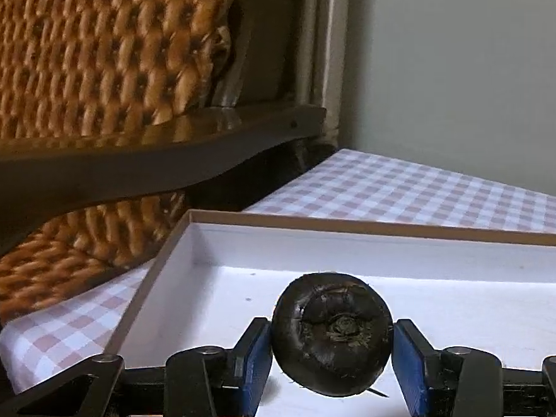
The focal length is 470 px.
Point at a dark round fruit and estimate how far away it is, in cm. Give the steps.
Pixel: (331, 325)
Endpoints: (327, 395), (335, 273)
Span in the image = sqrt((335 - 327)**2 + (395 - 273)**2) = 122 px
Actual span ~ 4.0 cm
Distance = focal length * actual span / span in the image = 470 * 4.0 / 122 = 15.4 cm
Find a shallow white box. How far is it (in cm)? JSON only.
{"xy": [521, 297], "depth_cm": 34.2}
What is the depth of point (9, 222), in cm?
26.2
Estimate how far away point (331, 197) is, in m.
0.52
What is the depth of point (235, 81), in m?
0.57
